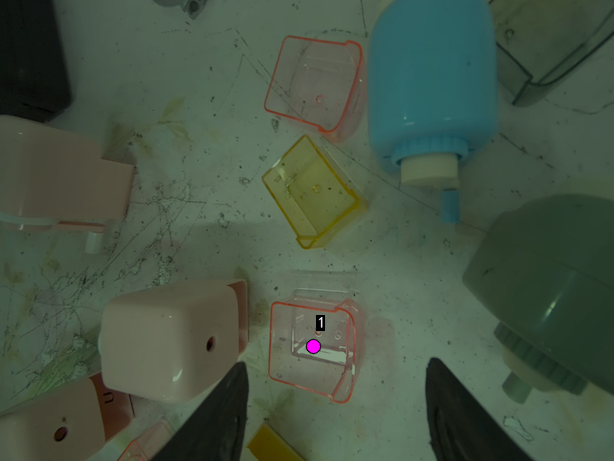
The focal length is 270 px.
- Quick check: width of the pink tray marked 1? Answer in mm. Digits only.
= 73
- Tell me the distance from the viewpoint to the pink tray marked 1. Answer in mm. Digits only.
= 206
